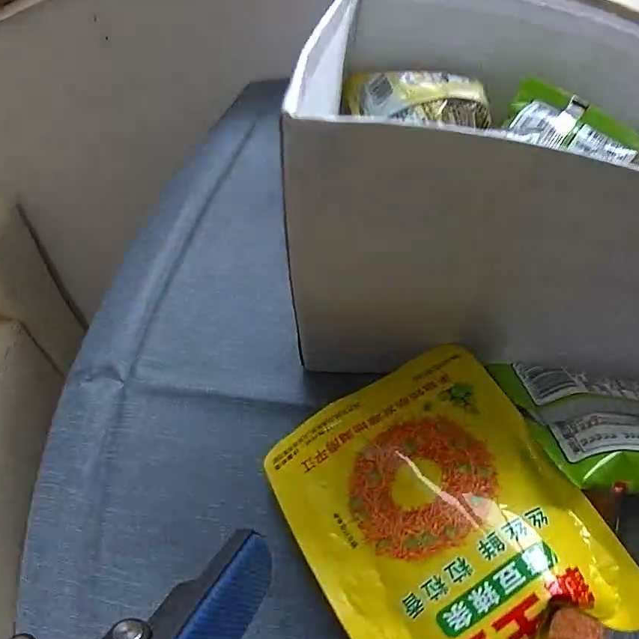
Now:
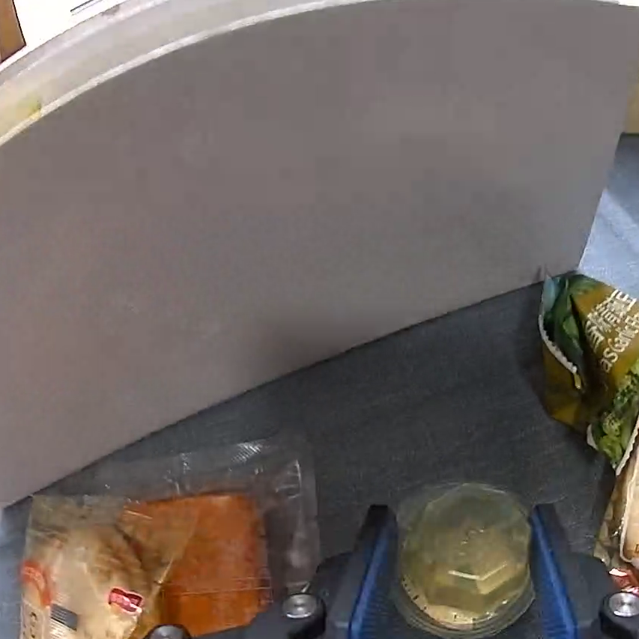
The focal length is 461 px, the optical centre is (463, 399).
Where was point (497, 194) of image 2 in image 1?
out of view
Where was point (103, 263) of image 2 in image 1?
out of view
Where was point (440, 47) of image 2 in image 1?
out of view
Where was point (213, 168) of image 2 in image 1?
out of view
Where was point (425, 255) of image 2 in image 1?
out of view
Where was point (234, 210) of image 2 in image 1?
out of view
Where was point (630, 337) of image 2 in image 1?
out of view
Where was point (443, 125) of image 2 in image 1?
out of view
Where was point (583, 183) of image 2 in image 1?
out of view
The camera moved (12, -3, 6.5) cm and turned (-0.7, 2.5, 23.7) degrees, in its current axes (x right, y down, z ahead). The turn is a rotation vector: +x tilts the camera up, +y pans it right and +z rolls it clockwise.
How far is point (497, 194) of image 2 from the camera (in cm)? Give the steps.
Same point in image 1: out of view, so can't triangulate
Depth by eye ≈ 13.4 cm
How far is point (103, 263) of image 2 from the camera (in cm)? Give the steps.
Same point in image 1: out of view, so can't triangulate
Depth by eye ≈ 8.3 cm
